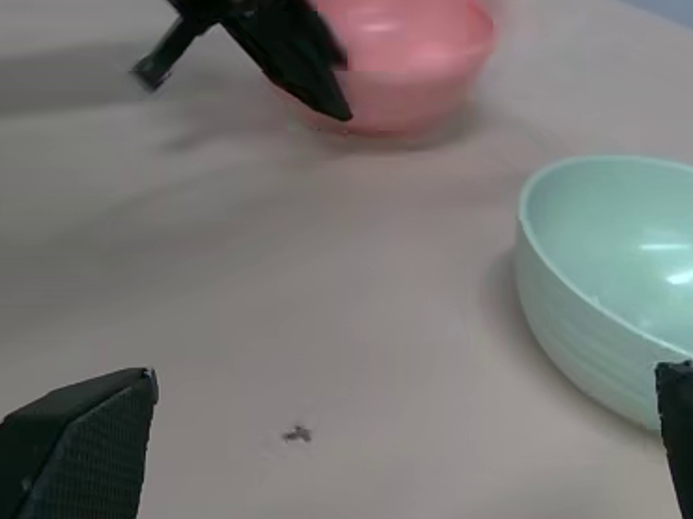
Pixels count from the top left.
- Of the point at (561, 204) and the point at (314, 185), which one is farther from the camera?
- The point at (314, 185) lies farther out.
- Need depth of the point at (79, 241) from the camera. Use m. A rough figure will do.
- It's about 0.28 m away.
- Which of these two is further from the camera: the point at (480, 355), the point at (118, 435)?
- Looks like the point at (480, 355).
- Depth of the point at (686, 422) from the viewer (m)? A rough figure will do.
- Close to 0.09 m.
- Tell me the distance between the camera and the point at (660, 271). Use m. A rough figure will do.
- It's roughly 0.30 m from the lens.
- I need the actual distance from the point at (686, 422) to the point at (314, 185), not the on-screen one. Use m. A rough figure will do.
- Straight line: 0.26 m.
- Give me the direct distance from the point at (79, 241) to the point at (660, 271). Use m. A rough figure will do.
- approx 0.23 m
